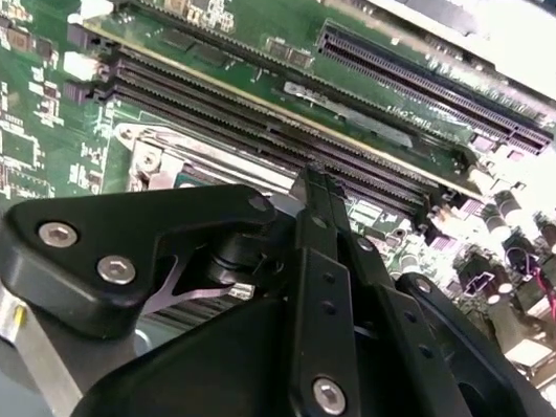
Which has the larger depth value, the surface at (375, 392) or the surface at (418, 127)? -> surface at (418, 127)
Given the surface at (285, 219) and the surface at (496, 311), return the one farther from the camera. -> surface at (496, 311)
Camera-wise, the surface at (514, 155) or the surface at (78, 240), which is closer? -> surface at (78, 240)
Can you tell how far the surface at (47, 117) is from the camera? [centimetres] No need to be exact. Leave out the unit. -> 17
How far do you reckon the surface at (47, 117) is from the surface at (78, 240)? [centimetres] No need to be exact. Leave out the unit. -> 13
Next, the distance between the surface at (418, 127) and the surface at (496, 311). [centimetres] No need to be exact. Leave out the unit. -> 11
